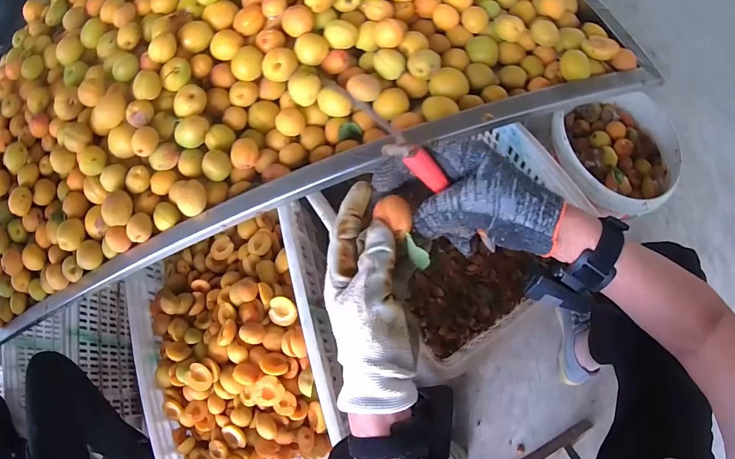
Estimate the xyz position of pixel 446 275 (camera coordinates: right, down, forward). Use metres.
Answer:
(0.152, 0.086, 0.734)

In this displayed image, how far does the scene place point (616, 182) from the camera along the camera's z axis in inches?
22.74

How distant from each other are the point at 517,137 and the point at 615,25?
0.835 feet

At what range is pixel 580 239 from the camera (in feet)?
0.88

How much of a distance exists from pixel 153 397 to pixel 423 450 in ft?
1.75

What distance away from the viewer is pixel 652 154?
1.957 ft

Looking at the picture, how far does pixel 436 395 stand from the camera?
0.32 m

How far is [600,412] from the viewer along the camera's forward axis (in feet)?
2.12

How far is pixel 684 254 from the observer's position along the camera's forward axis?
33.7 cm

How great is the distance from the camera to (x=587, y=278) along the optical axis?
27.1 cm

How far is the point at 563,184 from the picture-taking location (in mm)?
558

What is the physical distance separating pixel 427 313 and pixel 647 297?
1.706ft

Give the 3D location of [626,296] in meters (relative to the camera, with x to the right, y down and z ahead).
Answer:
(0.212, 0.050, 0.266)

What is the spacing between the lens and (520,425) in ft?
2.21

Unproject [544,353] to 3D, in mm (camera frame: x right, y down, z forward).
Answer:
(364, 248, 714)
